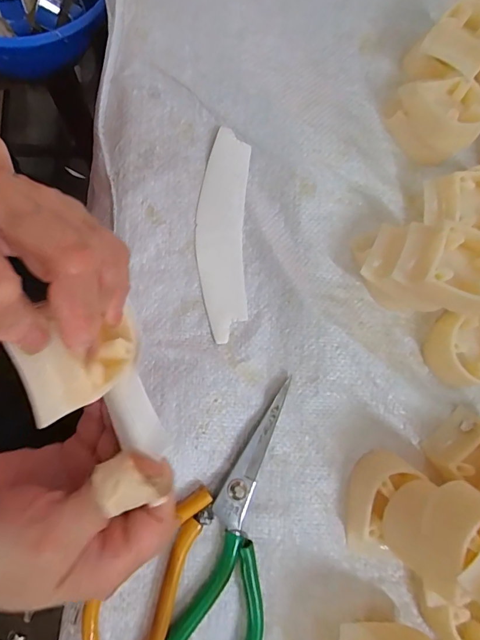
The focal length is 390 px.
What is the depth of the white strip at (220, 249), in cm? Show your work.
Edges: (224, 127), (220, 345)
True size ≈ 15.6 cm
Apparent size = sqrt((224 - 220)^2 + (345 - 127)^2) = 218 px
Depth = focal length * true size / apparent size = 390 * 15.6 / 218 = 27.9 cm
